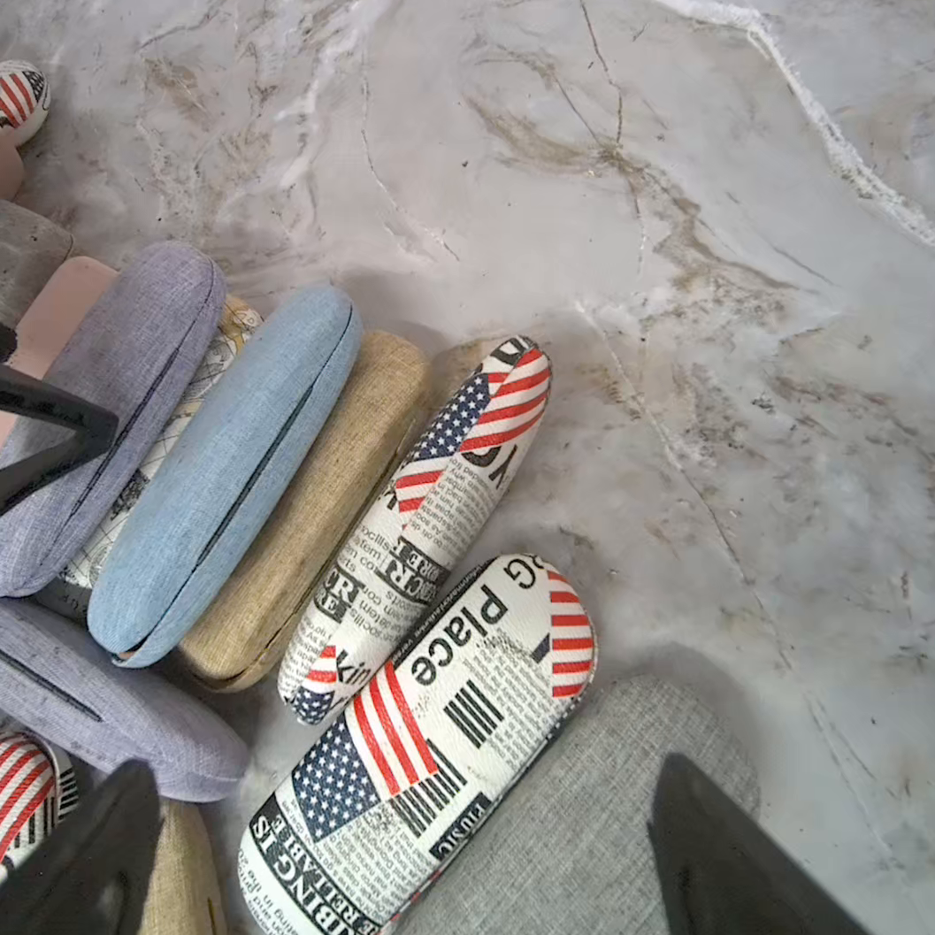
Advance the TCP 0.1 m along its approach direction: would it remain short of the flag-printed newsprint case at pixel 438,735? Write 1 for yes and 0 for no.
0
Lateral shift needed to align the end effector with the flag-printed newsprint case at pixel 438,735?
right: 0.011 m
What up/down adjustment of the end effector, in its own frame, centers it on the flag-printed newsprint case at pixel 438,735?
down: 0.092 m
